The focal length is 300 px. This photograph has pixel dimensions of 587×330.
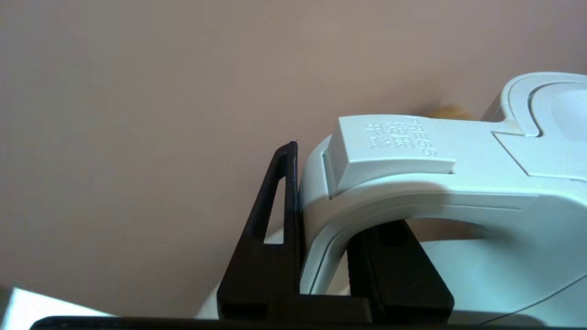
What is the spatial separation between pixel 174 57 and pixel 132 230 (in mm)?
299

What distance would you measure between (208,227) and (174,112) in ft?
0.77

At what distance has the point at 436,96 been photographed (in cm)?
40.2

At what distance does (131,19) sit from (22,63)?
3.97 inches

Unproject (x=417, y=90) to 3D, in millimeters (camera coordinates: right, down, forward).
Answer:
(155, -102, 385)

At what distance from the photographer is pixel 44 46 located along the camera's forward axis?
24.4cm

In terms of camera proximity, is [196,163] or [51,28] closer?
[51,28]

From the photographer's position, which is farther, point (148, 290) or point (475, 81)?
point (148, 290)

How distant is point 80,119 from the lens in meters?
0.30

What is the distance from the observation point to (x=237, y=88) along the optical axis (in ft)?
1.04

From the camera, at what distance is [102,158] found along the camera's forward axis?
34.3cm

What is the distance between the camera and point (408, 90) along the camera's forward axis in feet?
1.25

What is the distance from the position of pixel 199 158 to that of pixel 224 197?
0.303ft

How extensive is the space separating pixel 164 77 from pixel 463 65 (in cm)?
34.8

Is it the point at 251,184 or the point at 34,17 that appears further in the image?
the point at 251,184

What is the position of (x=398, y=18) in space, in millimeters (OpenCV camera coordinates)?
(104, -153, 305)

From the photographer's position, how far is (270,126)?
370mm

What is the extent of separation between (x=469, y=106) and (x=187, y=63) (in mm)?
385

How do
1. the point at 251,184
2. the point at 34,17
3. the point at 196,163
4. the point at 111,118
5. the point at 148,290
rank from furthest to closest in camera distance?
1. the point at 148,290
2. the point at 251,184
3. the point at 196,163
4. the point at 111,118
5. the point at 34,17

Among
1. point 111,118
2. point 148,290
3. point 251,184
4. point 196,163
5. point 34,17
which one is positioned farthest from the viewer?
point 148,290

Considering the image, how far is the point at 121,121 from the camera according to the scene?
313mm

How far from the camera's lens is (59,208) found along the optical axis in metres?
0.39

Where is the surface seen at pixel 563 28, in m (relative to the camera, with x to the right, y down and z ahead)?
(0.326, -0.173, 0.369)
